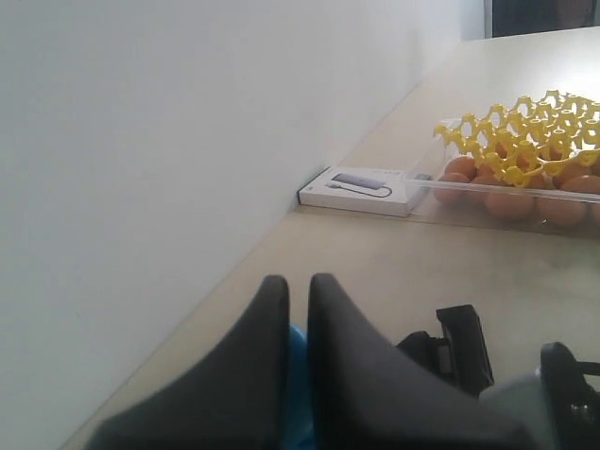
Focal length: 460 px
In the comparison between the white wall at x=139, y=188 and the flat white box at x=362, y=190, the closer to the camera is the white wall.
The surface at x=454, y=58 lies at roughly 120.8 centimetres from the camera.
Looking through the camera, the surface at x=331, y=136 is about 74.3 centimetres away.
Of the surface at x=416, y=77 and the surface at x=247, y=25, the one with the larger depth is the surface at x=416, y=77.
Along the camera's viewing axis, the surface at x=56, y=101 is 35.3 centimetres out.
